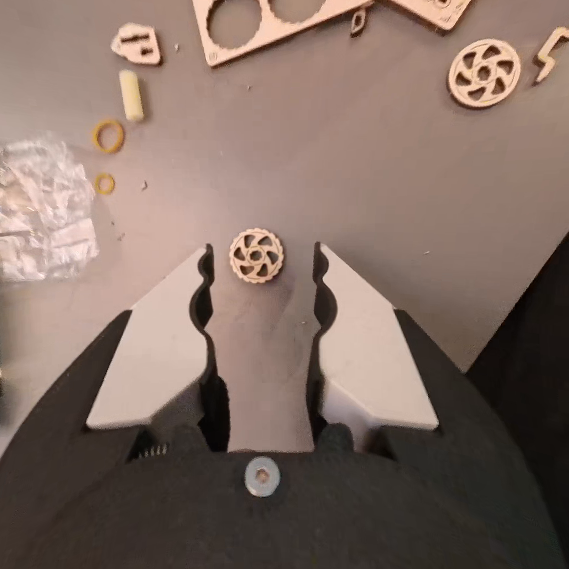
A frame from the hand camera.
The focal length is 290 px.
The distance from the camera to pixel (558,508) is 17.3 cm.
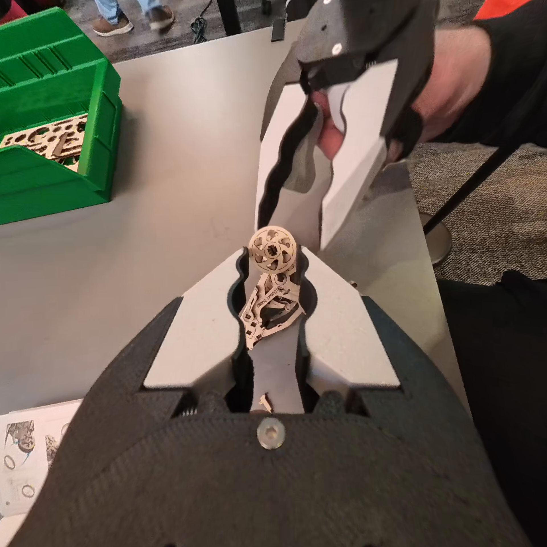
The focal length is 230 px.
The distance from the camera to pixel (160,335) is 7.6 cm.
